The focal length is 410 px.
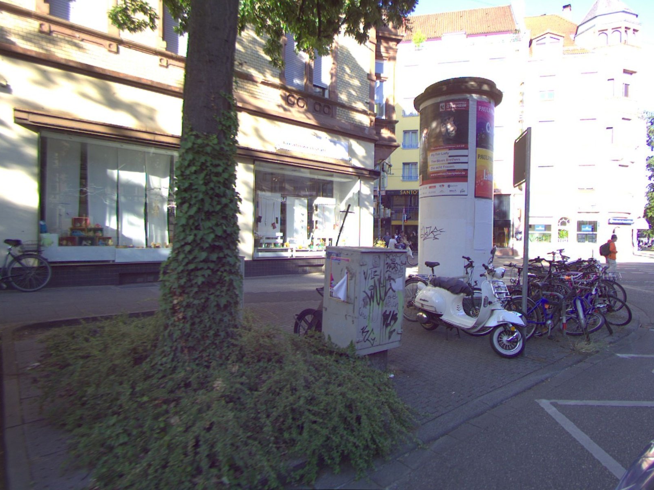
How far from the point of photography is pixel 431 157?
7463 mm

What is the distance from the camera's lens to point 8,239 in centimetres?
781

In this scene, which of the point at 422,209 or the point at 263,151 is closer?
the point at 422,209

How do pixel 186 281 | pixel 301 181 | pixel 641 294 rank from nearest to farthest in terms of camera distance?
pixel 186 281 → pixel 641 294 → pixel 301 181

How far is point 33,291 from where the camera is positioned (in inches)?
310

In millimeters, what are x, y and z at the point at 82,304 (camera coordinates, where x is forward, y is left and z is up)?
(6914, 4076, -951)

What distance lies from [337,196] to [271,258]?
409 cm

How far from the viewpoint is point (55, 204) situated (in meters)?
8.91

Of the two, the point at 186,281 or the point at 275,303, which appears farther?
the point at 275,303

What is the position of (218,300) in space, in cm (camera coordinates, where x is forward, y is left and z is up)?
(618, 163, -80)

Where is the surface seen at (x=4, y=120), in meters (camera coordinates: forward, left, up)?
(7.89, 6.15, 2.29)

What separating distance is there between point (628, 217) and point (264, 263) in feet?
106

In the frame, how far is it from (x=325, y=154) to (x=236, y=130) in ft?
31.6

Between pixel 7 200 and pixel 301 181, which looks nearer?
pixel 7 200

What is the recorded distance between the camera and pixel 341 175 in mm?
13736

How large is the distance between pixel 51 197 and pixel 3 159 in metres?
1.16

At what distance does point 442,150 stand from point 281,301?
161 inches

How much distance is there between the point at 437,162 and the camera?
738 cm

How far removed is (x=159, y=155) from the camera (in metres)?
10.3

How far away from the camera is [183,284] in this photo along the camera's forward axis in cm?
318

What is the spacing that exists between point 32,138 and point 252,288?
6534 mm

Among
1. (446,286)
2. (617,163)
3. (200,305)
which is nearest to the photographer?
(446,286)

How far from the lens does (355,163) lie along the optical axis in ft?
45.2
